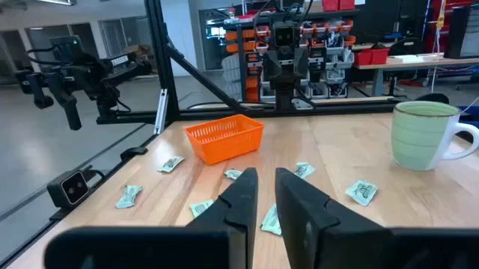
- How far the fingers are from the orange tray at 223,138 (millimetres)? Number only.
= 374
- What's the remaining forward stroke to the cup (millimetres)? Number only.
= 255
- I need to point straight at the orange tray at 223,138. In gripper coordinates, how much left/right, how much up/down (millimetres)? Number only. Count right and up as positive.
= [-46, -118]
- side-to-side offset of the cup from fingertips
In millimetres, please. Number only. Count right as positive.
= 273
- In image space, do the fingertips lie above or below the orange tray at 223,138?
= below
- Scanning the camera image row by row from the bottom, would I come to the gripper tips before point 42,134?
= yes
